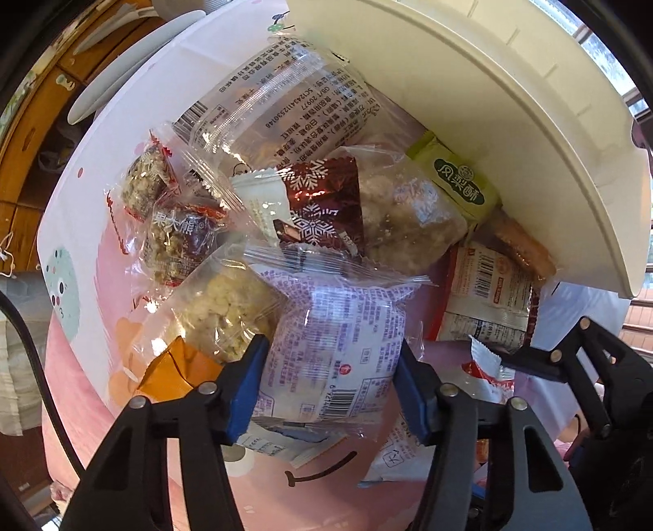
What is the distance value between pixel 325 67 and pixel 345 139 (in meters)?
0.04

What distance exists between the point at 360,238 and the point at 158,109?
9.04 inches

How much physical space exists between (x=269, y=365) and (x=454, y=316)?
4.28 inches

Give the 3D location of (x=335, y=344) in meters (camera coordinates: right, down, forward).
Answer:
(0.004, 0.024, 0.087)

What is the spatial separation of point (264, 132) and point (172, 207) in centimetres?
7.0

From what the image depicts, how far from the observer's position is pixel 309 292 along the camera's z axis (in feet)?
0.28

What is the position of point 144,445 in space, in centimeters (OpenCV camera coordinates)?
(-5.0, 4.6, 4.4)

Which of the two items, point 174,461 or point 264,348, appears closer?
point 264,348

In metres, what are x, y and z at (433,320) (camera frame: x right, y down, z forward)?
(0.067, 0.027, 0.144)

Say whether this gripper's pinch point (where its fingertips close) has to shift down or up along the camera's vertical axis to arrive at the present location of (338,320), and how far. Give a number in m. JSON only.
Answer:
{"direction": "up", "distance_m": 0.020}

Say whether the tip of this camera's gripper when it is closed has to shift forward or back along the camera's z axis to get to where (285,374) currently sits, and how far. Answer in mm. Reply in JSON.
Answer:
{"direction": "back", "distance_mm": 40}

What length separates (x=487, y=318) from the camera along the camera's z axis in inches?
5.14

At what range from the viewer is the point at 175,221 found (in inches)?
4.91

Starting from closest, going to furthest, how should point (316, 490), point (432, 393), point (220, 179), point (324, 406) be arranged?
point (432, 393) < point (324, 406) < point (220, 179) < point (316, 490)

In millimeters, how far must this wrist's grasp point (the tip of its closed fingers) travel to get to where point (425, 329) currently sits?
66

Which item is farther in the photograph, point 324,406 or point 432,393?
point 324,406

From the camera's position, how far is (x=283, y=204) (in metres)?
0.10

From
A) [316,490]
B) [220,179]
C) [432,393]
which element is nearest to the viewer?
[432,393]

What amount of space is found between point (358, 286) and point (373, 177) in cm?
5.7

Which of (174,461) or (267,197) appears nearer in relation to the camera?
(267,197)

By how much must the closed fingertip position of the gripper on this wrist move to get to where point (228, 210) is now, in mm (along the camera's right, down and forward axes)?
(-56, -73, 5)

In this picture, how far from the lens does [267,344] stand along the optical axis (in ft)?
0.34

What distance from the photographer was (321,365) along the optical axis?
89mm

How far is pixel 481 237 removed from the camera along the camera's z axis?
0.14m

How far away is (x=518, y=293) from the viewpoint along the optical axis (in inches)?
5.13

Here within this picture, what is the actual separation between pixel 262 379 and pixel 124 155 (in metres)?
0.24

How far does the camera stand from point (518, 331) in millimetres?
128
